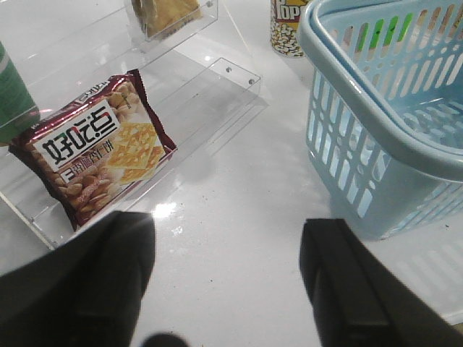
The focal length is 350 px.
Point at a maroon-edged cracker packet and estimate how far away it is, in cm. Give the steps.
Pixel: (105, 144)
Edges: (45, 183), (152, 109)
Size in pixels = sqrt((152 - 45)^2 + (183 - 109)^2) = 130 px
Real size: about 13.6 cm
Distance = focal length * real size / size in pixels = 350 * 13.6 / 130 = 36.6 cm
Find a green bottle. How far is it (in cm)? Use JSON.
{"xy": [19, 113], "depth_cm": 34.0}
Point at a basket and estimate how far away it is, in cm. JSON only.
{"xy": [385, 126], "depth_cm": 25.5}
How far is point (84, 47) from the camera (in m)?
0.627
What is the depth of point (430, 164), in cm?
24.0
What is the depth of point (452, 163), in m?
0.234
